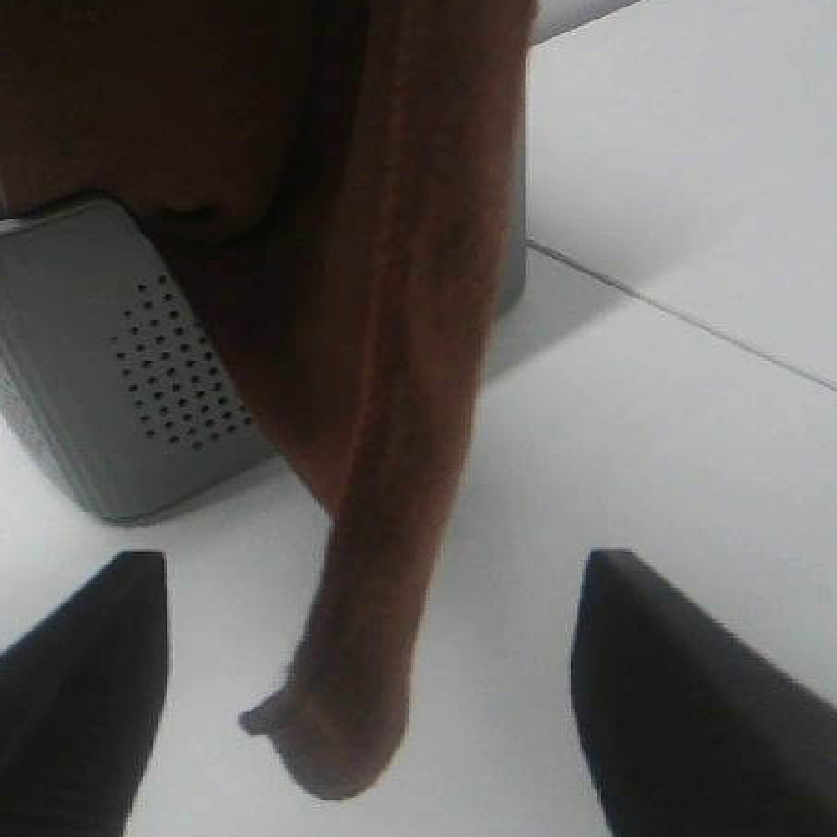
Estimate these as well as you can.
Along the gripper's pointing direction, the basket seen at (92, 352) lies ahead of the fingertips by 10.4 in.
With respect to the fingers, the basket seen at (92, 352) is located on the left.
